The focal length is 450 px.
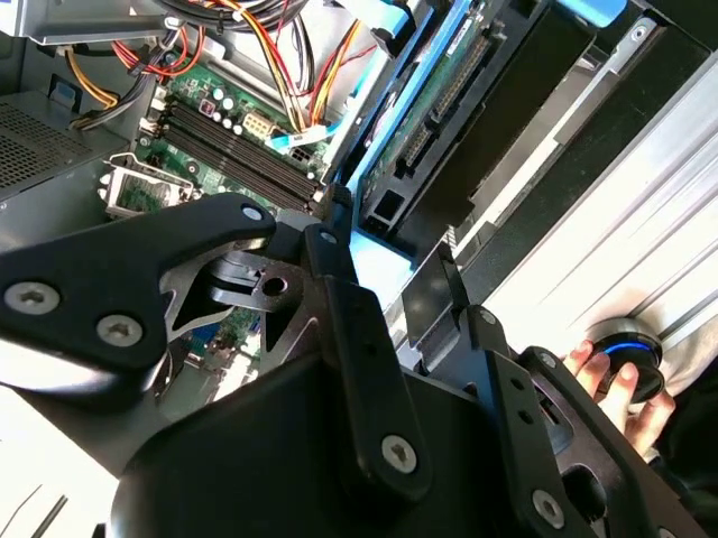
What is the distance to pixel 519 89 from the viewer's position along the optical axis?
0.384 ft

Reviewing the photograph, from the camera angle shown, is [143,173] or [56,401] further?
[143,173]

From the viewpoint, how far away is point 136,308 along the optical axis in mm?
70

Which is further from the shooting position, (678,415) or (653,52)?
(678,415)

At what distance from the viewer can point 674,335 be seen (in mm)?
417

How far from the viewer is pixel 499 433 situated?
0.262 ft

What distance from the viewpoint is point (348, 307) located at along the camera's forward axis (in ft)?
0.282

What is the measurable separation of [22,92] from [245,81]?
19.2 centimetres

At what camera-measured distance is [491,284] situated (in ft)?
0.703

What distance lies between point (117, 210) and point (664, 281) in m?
0.484

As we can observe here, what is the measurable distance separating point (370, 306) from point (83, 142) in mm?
351

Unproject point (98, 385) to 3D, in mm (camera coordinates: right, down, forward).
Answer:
(-36, 17, 62)

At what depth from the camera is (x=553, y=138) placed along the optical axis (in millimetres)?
185

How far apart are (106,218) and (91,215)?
0.094ft

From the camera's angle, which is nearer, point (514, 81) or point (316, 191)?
point (514, 81)

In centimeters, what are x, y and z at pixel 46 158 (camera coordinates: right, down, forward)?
(-21.9, -7.7, 30.9)

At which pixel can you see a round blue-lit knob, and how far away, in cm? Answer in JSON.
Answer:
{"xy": [619, 346], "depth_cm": 39.6}

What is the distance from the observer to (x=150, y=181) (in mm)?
368
